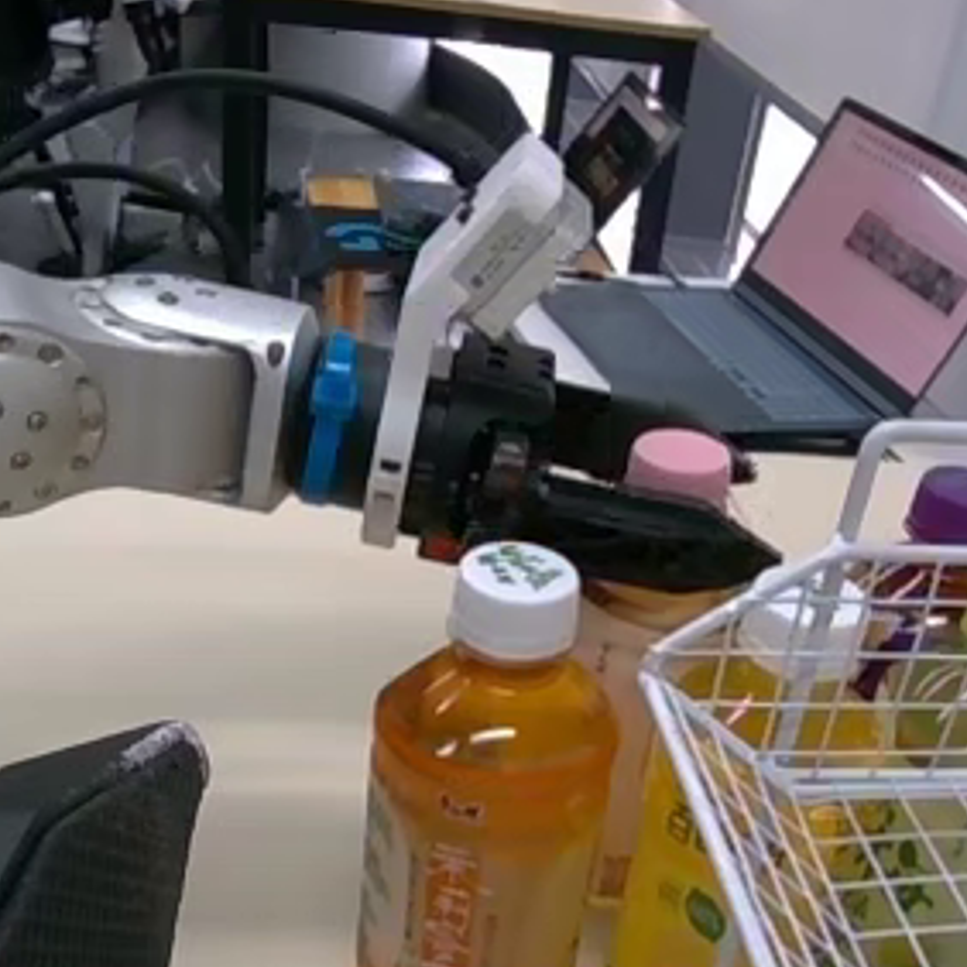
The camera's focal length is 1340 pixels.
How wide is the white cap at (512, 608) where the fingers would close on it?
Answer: 3.1 cm.
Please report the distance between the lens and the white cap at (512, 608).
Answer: 33.0 cm.
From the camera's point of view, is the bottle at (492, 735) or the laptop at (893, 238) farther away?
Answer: The laptop.
